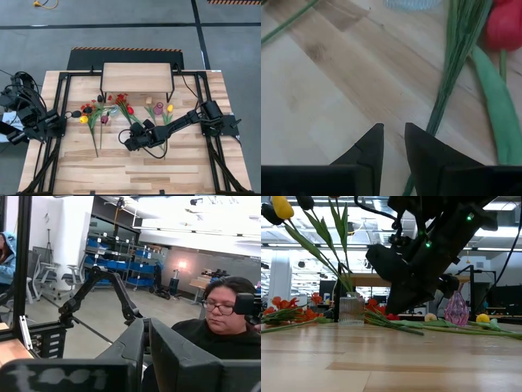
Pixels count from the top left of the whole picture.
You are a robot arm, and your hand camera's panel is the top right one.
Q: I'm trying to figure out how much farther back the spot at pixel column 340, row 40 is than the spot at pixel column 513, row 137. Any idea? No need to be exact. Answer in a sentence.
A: The spot at pixel column 340, row 40 sits 50 millimetres further back.
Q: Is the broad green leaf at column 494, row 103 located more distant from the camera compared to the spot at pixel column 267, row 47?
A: No
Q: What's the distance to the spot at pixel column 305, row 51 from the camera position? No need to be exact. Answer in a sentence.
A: It's roughly 176 millimetres from the lens.
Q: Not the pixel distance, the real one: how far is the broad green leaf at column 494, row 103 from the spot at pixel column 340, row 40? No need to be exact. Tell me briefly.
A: Best guess: 151 millimetres.
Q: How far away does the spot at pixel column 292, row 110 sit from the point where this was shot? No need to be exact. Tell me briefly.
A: Approximately 150 millimetres.
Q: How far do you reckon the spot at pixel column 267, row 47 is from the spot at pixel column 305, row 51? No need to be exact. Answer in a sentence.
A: It's about 47 millimetres.
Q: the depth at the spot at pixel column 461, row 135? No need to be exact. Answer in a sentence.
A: Its depth is about 138 millimetres.
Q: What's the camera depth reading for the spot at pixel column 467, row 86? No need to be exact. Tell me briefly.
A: 155 millimetres, roughly.
